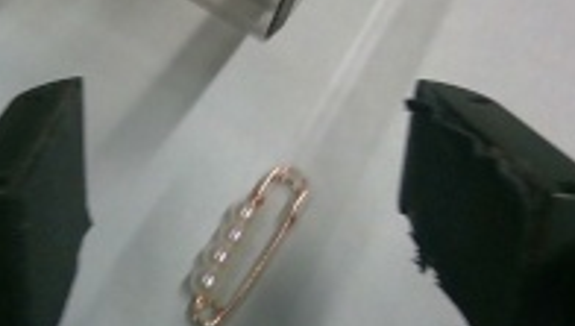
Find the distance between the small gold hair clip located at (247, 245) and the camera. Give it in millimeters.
128 millimeters
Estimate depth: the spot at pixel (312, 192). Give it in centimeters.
13.8 centimeters
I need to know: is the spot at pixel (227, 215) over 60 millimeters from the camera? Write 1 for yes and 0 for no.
1
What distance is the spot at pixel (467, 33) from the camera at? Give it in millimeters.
172 millimeters
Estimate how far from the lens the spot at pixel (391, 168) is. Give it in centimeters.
14.6 centimeters
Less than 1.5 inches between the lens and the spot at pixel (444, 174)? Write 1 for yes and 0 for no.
0
